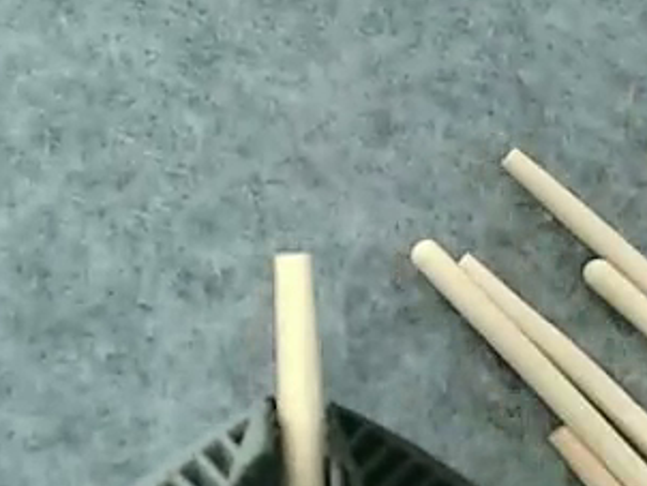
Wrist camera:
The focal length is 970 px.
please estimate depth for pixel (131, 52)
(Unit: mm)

That's 181 mm.

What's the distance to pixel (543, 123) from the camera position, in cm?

It's about 19.0 cm away.

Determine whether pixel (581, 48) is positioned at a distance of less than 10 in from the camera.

yep

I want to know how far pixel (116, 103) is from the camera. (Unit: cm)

17.7 cm.

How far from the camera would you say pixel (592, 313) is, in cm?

18.1 cm from the camera.

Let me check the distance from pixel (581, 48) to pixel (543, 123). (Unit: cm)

Looks like 1.9 cm.

